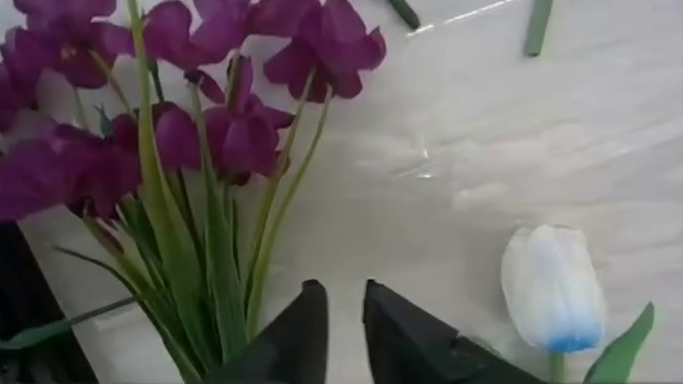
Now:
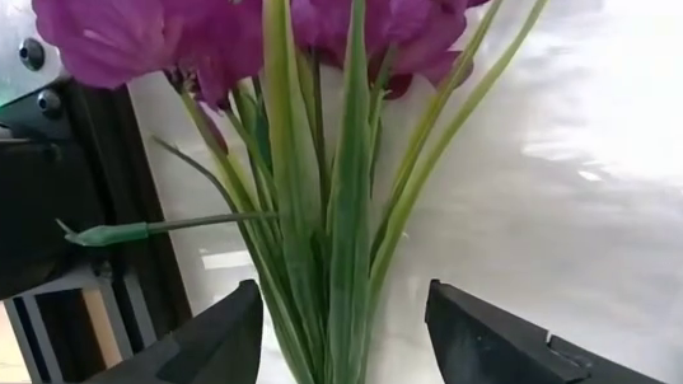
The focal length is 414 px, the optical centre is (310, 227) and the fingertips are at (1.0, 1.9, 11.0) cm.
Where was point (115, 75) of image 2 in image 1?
[21, 211]
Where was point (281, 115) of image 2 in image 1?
[162, 221]
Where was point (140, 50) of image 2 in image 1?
[46, 194]
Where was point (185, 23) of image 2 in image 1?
[80, 171]
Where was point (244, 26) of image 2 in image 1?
[124, 162]
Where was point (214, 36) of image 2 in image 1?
[102, 175]
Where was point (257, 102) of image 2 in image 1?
[137, 205]
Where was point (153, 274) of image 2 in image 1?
[58, 362]
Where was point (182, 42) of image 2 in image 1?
[79, 183]
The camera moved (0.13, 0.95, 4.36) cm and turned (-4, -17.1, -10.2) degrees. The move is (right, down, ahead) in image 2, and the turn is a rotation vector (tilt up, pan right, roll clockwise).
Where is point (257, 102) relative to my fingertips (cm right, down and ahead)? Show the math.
Match in image 1: (137, 205)
Lens distortion: small
Without the rotation = (137, 205) rotated by (4, 17.1, 10.2) degrees = (277, 161)
Shift in y = 161 - 102 = 59 px
Pixels from centre = 161 - 227 = -66 px
Depth = (focal length * move down - pixels from centre * move ahead) / shift = (414 * 0.95 - (-66) * 4.36) / 59 = (393.3 - (-287.76)) / 59 = 681.06 / 59 = 11.5 cm
Right of the camera = (x - centre x) * depth / focal length = (257 - 310) * 11.5 / 414 = -1.5 cm
Down from the camera = (y - centre y) * depth / focal length = (102 - 227) * 11.5 / 414 = -3.5 cm
From the fingertips = (right, down, depth) - fingertips = (-1.5, -3.5, 11.5) - (1.0, 1.9, 11.0) = (-2.5, -5.4, 0.5) cm
Between the fingers? no
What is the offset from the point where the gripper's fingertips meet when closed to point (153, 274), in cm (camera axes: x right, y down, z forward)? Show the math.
Match in image 1: (58, 362)
Lens distortion: small
Without the rotation = (58, 362) rotated by (4, 17.1, 10.2) degrees = (193, 286)
Shift in x = 193 - 153 = 40 px
Pixels from centre = 193 - 310 = -117 px
Depth = (focal length * move right - pixels from centre * move ahead) / shift = (414 * 0.13 - (-117) * 4.36) / 40 = (53.82 - (-510.12)) / 40 = 563.94 / 40 = 14.1 cm
Right of the camera = (x - centre x) * depth / focal length = (153 - 310) * 14.1 / 414 = -5.3 cm
Down from the camera = (y - centre y) * depth / focal length = (274 - 227) * 14.1 / 414 = 1.6 cm
From the fingertips = (right, down, depth) - fingertips = (-5.3, 1.6, 14.1) - (1.0, 1.9, 11.0) = (-6.3, -0.3, 3.1) cm
Between the fingers? no
